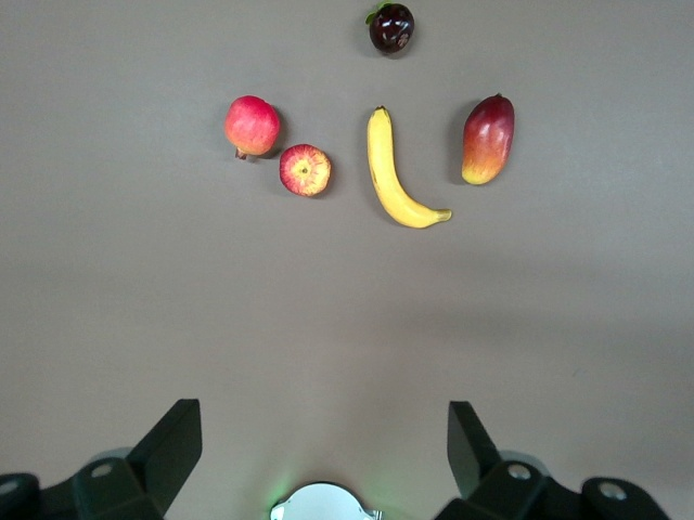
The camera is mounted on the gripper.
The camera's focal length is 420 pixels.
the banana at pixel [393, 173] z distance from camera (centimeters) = 60.5
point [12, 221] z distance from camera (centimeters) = 68.2
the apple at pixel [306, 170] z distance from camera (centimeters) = 58.3
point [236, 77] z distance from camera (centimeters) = 62.3
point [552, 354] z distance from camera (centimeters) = 68.1
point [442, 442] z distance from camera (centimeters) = 72.1
